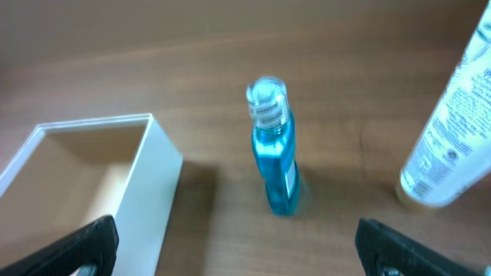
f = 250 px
(1) Find the displacement vector from the gripper fingertips to the blue bottle, in centimeters, with components along the camera axes, x right, y forward, z up.
Solution: (2.2, 9.8, 5.2)
(2) Please provide the x, y, z coordinates, in centimeters, of the white tube in a frame centered at the closed fingertips of the gripper and aligned with the camera (x right, y forward, z up).
Solution: (16.9, 10.8, 1.5)
